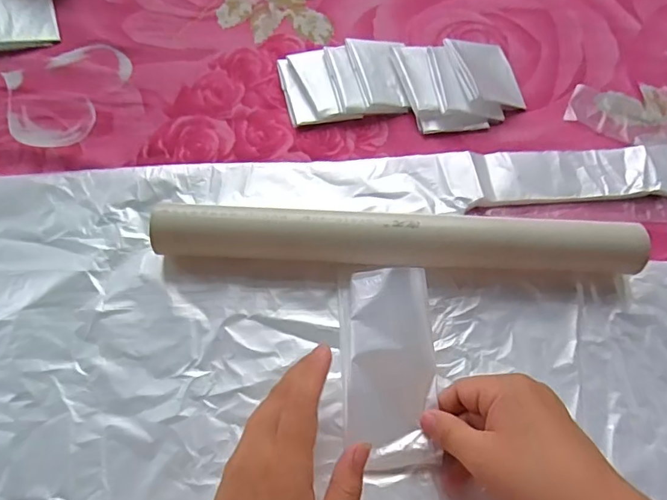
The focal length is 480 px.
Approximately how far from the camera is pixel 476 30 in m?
0.499

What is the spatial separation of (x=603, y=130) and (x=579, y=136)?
0.080 ft

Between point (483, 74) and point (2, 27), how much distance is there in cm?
46.3

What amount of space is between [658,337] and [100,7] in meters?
0.591

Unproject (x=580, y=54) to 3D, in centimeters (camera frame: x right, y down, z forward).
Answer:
(24.9, -19.7, 48.3)

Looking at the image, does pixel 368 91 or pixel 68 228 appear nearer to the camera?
pixel 68 228

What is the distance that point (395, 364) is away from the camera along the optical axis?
32.2cm

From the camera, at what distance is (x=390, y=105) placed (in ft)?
1.439

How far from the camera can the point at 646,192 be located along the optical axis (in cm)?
40.0

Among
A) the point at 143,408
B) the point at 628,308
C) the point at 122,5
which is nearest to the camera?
the point at 143,408

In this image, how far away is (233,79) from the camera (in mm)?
462

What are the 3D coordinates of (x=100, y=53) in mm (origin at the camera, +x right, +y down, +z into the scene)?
(-226, -191, 467)

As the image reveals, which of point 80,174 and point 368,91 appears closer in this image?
point 80,174

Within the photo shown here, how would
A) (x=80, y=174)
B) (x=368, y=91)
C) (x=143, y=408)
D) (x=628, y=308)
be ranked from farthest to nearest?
(x=368, y=91) → (x=80, y=174) → (x=628, y=308) → (x=143, y=408)

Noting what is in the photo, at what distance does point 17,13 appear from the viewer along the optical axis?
1.553ft

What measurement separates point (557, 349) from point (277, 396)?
0.684ft

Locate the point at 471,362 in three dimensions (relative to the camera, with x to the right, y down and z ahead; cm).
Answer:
(9.8, 8.0, 33.9)

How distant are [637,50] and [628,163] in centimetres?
15.8

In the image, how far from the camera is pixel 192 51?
0.474m

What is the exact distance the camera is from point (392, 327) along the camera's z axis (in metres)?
0.326

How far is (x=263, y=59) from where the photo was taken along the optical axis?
475mm

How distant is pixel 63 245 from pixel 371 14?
0.376m

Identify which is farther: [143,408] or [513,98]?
[513,98]
